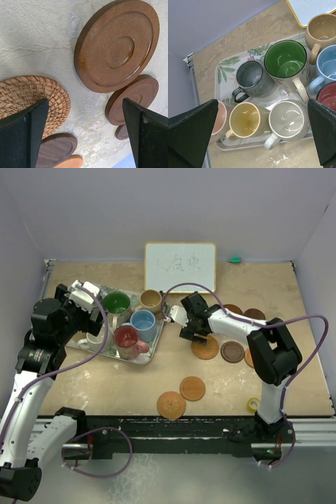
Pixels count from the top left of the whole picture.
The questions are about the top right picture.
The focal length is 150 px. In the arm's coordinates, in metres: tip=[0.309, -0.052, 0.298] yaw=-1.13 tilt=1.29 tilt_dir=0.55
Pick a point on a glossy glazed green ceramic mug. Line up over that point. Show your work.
Glossy glazed green ceramic mug: at (285, 61)
Going straight down, the gripper lands at: (303, 129)
Offset right in the picture ≈ -0.025 m
Offset up in the picture ≈ 0.181 m
Picture right, in the arm's axes = (cos(yaw), sin(yaw)) = (cos(-1.13), sin(-1.13)) = (0.427, -0.904)
Picture up, in the arm's axes = (-sin(yaw), cos(yaw)) = (0.904, 0.427)
Move = offset right * picture right + offset up * picture up = -0.025 * (0.427, -0.904) + 0.181 * (0.904, 0.427) = (0.153, 0.100) m
Target = tip + move = (0.309, -0.052) + (0.153, 0.100) = (0.462, 0.048) m
Distance to move = sqrt(0.153^2 + 0.100^2) = 0.183 m
Lined up before moving (within 0.02 m)? 0.183 >= 0.02, so no
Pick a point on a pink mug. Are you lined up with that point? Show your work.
Pink mug: at (221, 116)
Going straight down, the gripper lands at: (303, 129)
Offset right in the picture ≈ -0.227 m
Offset up in the picture ≈ 0.041 m
Picture right, in the arm's axes = (cos(yaw), sin(yaw)) = (cos(-1.13), sin(-1.13)) = (0.427, -0.904)
Picture up, in the arm's axes = (-sin(yaw), cos(yaw)) = (0.904, 0.427)
Move = offset right * picture right + offset up * picture up = -0.227 * (0.427, -0.904) + 0.041 * (0.904, 0.427) = (-0.060, 0.223) m
Target = tip + move = (0.309, -0.052) + (-0.060, 0.223) = (0.249, 0.171) m
Distance to move = sqrt((-0.060)^2 + 0.223^2) = 0.231 m
Lined up (within 0.02 m)? 0.231 >= 0.02, so no
